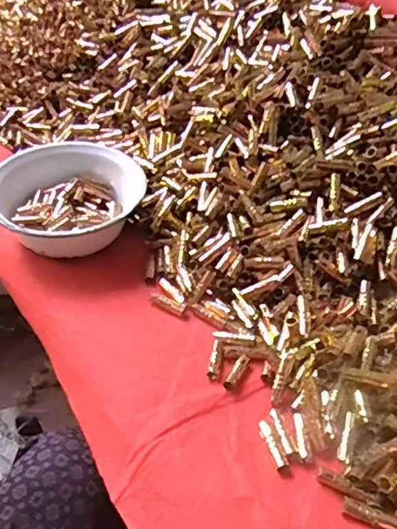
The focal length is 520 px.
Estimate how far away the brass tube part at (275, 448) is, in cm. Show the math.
Endpoints: (260, 420), (284, 468)
Real span ≈ 4.3 cm
Apparent span = √((284 - 260)² + (468 - 420)²) = 54 px
Depth = focal length × real span / apparent span = 520 × 4.3 / 54 = 41.4 cm
